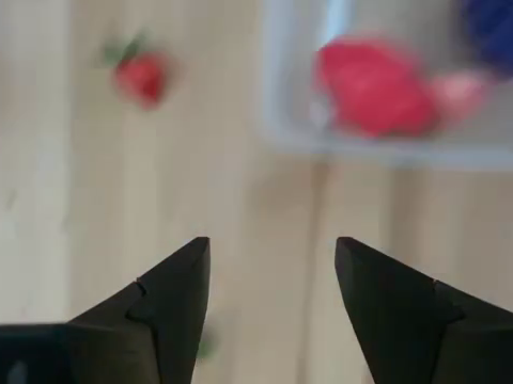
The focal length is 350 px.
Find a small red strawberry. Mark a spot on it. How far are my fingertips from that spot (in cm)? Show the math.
Where the fingertips would meet: at (276, 255), depth ≈ 11.0 cm
Small red strawberry: at (140, 63), depth ≈ 21.6 cm
Ahead = object depth - fingertip depth = 21.6 - 11.0 = 10.6 cm
Right of the fingertips ≈ -7.5 cm
Down from the fingertips ≈ -10.2 cm
Total distance = √(ahead² + right² + down²) = √(10.6² + (-7.5)² + (-10.2)²) = 16.5 cm
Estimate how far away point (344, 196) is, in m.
0.23
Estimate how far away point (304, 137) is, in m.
0.23
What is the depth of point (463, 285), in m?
0.22
